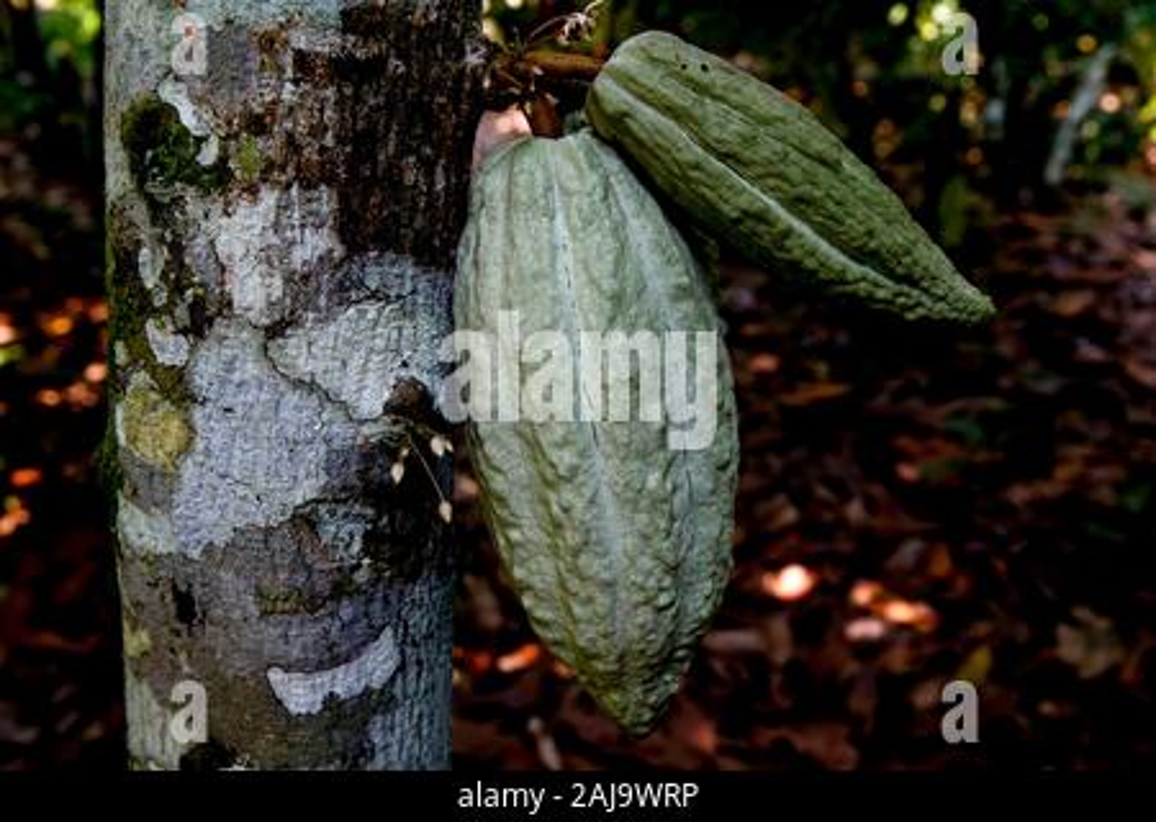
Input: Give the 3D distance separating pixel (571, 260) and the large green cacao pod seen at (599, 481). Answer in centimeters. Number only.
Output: 6.9
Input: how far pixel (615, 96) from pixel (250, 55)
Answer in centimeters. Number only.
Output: 11.4
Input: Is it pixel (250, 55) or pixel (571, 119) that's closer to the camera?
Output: pixel (250, 55)
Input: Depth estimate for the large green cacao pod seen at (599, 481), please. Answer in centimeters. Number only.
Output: 53.6
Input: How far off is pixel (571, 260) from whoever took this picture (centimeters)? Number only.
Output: 53.8
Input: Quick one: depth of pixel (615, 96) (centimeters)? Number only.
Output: 54.2
